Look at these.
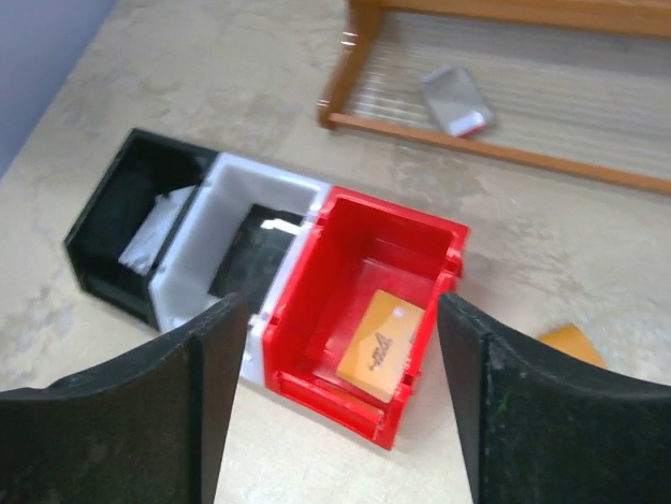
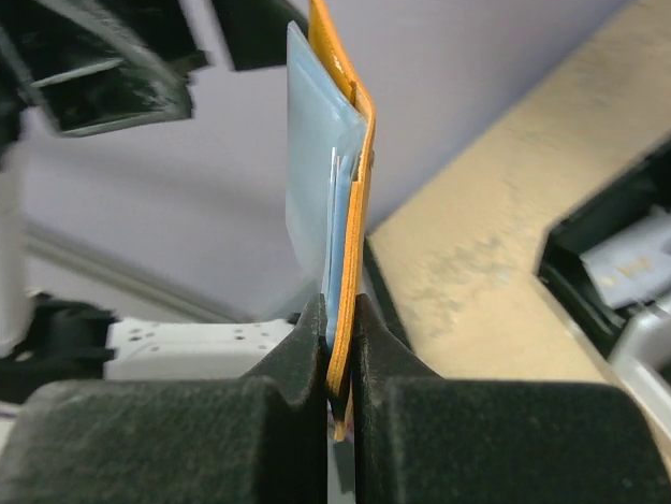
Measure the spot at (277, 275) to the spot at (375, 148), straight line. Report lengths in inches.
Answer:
12.3 in.
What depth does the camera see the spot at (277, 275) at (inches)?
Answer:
32.5 in.
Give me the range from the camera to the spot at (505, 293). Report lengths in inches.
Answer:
19.8 in.
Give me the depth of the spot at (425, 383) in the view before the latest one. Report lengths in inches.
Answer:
14.3 in.
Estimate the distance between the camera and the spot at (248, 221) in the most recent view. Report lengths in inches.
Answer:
28.8 in.
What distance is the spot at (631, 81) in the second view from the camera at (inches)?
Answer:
19.9 in.
